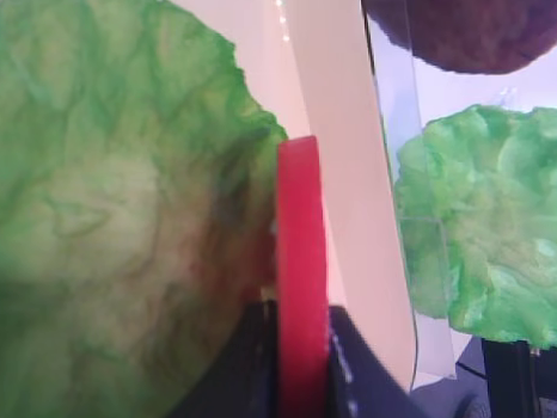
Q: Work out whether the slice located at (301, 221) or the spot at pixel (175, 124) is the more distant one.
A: The spot at pixel (175, 124).
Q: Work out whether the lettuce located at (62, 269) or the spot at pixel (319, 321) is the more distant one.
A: The lettuce located at (62, 269).
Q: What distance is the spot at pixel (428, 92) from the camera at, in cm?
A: About 28.4 centimetres.
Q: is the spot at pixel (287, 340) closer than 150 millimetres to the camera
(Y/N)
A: Y.
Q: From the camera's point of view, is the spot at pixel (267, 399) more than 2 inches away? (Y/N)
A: Y.
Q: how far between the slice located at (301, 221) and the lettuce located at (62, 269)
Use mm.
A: About 50 millimetres.
